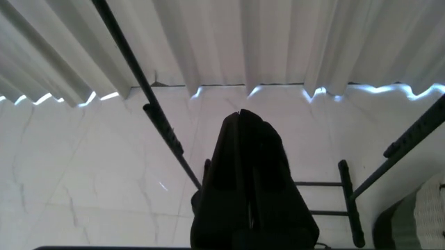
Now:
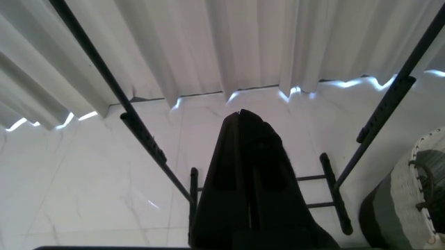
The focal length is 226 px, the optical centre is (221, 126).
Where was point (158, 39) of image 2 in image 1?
[185, 27]
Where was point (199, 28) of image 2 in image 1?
[228, 19]
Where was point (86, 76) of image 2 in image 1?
[111, 57]
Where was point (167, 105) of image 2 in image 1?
[187, 93]
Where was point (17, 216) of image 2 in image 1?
[39, 185]
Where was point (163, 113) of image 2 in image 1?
[182, 100]
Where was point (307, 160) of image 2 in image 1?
[324, 166]
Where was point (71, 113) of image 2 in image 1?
[93, 92]
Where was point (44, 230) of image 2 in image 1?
[62, 202]
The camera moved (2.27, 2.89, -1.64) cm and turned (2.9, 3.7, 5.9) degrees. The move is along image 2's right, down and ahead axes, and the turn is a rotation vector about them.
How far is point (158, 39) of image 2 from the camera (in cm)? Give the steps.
Match in image 1: (185, 27)
Lens distortion: small
Corrected for the turn = (185, 27) rotated by (-2.9, -3.7, -5.9) degrees = (161, 44)
Disparity in y = 44 - 39 = 5 px, too small to triangulate
Depth by eye ~ 126.4 cm
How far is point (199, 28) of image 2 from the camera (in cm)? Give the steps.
Match in image 1: (228, 19)
Lens distortion: small
Corrected for the turn = (228, 19) rotated by (-2.9, -3.7, -5.9) degrees = (203, 33)
Disparity in y = 33 - 28 = 5 px, too small to triangulate
Depth by eye ~ 120.0 cm
